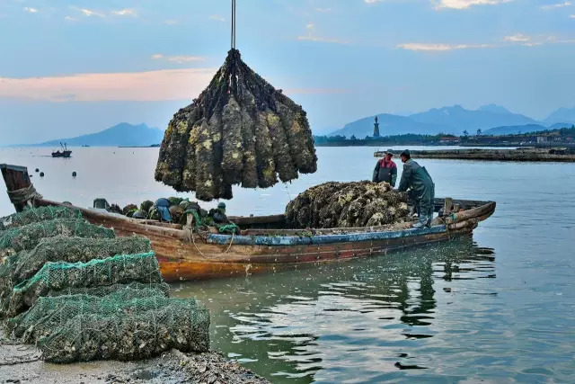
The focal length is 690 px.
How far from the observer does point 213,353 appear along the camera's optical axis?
8219 millimetres

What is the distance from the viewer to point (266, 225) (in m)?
19.8

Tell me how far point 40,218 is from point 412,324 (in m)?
7.23

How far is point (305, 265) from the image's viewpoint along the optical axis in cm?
1602

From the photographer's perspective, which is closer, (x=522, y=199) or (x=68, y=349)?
(x=68, y=349)

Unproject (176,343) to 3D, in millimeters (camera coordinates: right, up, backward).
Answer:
(-1274, -1743, -7977)

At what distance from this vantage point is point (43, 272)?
912 centimetres

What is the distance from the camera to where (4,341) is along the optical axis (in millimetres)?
8523

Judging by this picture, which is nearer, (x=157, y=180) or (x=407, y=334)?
(x=407, y=334)

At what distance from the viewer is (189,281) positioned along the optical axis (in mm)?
14484

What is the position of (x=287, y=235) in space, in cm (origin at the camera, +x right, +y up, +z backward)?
(-1, -103, -1659)

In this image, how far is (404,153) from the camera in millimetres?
17594

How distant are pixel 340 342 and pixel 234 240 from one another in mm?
4608

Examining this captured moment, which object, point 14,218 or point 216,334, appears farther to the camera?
point 14,218

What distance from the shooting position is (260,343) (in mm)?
10703

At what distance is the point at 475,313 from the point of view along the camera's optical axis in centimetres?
1262

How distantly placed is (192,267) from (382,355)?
215 inches

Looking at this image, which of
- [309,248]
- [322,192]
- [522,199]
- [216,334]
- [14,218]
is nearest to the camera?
[216,334]

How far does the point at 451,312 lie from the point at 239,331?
4.02 meters

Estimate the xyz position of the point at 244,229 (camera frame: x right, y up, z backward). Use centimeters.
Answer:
(-108, -95, -1753)

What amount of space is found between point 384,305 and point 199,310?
5736 millimetres

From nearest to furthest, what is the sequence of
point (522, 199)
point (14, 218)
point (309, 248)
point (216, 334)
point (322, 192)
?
point (216, 334) → point (14, 218) → point (309, 248) → point (322, 192) → point (522, 199)

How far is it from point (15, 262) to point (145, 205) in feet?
21.0
